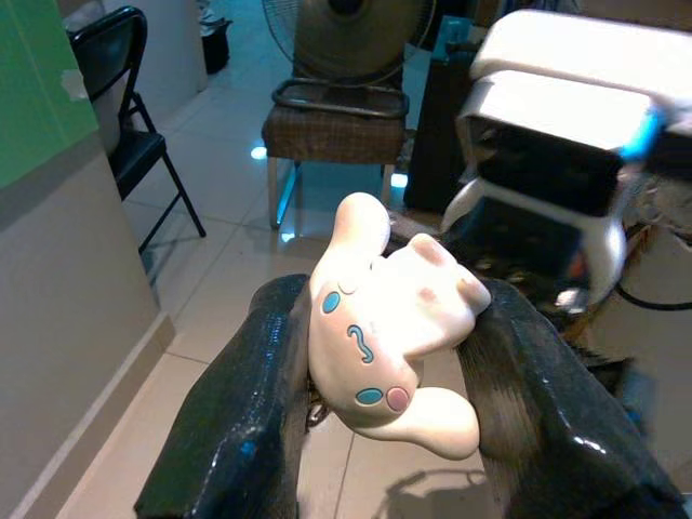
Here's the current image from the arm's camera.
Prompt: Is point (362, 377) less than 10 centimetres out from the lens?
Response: Yes.

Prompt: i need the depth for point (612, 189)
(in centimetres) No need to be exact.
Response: About 10 centimetres.

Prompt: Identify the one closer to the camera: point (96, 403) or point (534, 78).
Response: Point (534, 78).

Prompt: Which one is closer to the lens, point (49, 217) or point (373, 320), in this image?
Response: Point (373, 320).

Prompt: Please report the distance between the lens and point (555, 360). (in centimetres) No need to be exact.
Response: About 7 centimetres.

